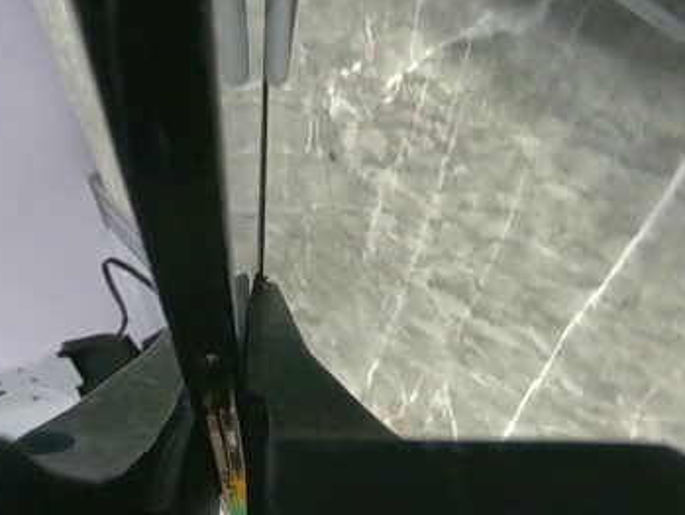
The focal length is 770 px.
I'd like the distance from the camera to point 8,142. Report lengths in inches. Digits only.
32.3
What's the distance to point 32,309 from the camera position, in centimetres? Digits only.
94.1
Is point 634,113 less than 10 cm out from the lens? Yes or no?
No
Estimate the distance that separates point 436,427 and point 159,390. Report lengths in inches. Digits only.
14.3
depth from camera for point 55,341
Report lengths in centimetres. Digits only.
98.5
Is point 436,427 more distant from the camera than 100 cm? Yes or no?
No
